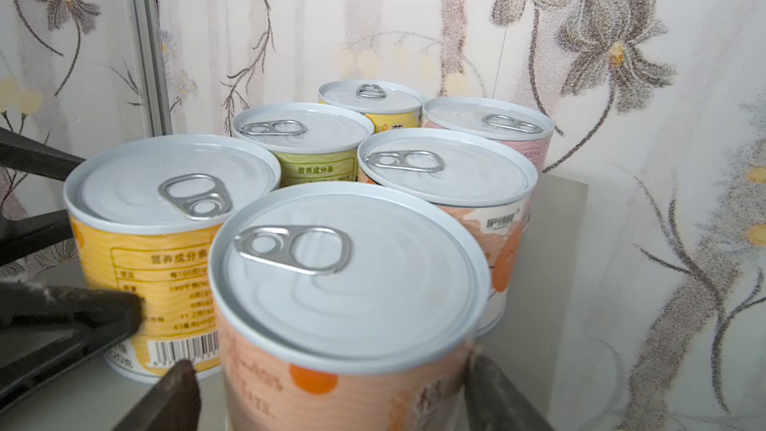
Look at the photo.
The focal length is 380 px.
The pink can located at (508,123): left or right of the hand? right
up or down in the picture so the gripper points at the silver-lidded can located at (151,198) up
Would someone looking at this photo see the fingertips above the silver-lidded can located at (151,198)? no
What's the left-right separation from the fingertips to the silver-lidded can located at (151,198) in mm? 60 millimeters to the left
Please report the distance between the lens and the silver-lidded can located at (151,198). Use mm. 130 millimeters
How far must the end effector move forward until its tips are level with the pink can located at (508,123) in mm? 145 millimeters
